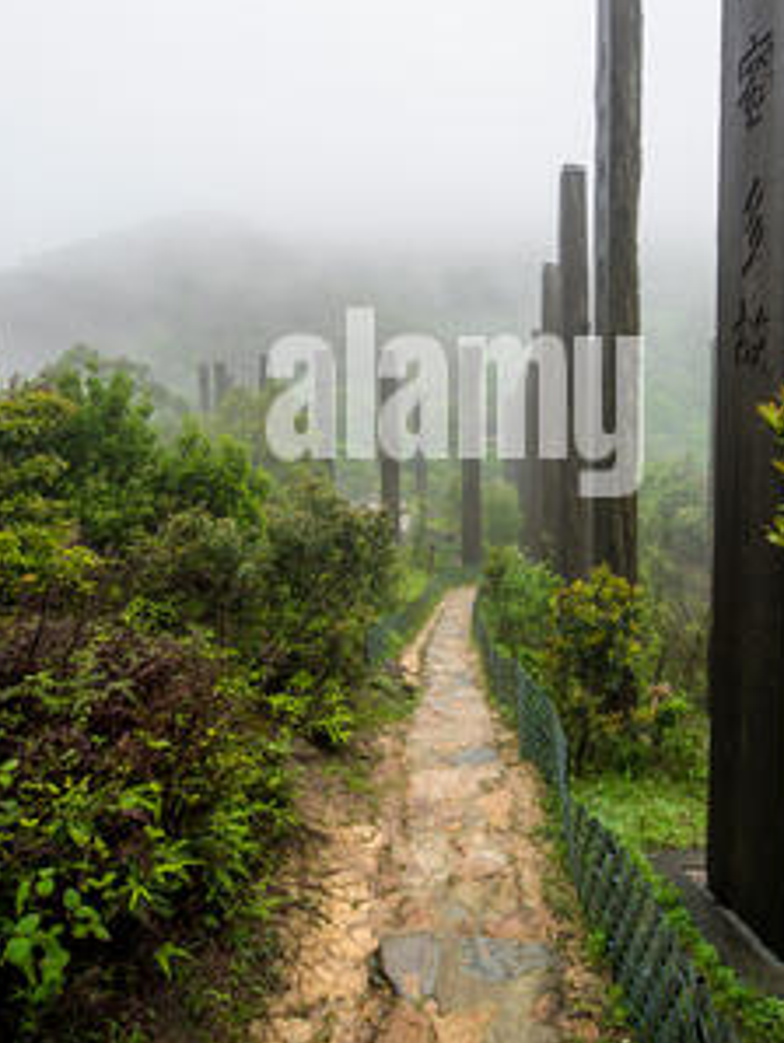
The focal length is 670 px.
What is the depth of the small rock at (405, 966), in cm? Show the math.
Opposite edges: (409, 931), (409, 1000)
Real span ≈ 32.0 cm
Span in the image = 1000 - 931 = 69 px
Depth = focal length × real span / span in the image = 670 × 32.0 / 69 = 310.7 cm
